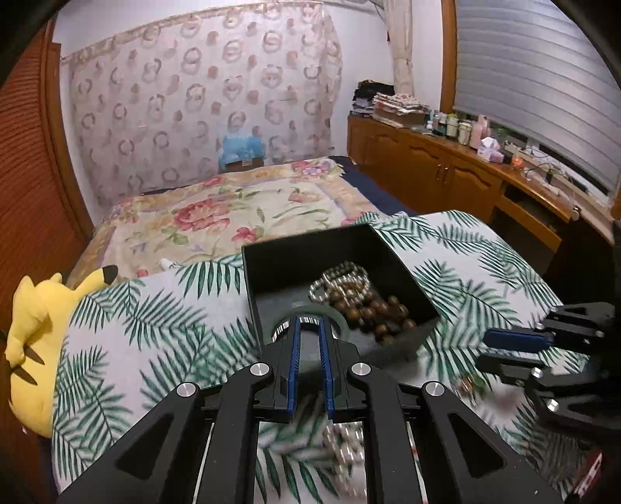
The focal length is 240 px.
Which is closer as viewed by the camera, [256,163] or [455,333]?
[455,333]

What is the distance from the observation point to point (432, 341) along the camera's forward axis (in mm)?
197

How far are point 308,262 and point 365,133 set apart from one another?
6.337 ft

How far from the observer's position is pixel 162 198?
1067mm

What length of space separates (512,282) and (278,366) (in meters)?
0.34

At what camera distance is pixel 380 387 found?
0.07 meters

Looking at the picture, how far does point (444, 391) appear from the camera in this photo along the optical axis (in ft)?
0.20

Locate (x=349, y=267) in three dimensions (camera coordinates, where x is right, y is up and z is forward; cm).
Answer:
(4.2, -0.4, 25.7)

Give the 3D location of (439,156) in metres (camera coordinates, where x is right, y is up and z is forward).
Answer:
(0.770, 0.645, 1.168)

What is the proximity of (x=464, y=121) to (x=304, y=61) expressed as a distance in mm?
1319

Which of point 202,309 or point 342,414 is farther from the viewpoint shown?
point 202,309

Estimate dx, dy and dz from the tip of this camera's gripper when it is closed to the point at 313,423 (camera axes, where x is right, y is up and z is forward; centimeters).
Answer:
(0.3, -8.3, 1.8)

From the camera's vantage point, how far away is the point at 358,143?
1.89 meters

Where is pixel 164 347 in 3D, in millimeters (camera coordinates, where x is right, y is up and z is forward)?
(-140, -81, 189)

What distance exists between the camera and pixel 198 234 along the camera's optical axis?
821mm

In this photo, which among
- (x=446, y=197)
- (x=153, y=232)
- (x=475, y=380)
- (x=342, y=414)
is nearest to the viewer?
(x=342, y=414)

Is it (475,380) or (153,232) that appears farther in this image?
(153,232)

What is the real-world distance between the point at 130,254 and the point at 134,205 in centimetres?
45.3

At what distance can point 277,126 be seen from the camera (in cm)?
172.7

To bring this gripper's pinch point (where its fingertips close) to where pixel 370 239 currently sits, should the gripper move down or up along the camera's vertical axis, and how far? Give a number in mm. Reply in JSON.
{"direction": "up", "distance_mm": 60}

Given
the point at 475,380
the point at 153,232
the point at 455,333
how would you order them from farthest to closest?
the point at 153,232, the point at 455,333, the point at 475,380

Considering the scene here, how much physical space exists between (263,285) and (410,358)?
0.15 meters

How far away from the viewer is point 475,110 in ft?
3.71

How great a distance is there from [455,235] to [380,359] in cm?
27.0

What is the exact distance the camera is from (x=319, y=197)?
102.5 cm

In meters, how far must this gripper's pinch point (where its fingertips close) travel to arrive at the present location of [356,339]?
0.09

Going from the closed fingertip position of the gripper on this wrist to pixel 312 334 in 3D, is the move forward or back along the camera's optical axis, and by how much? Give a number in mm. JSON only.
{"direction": "forward", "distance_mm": 70}
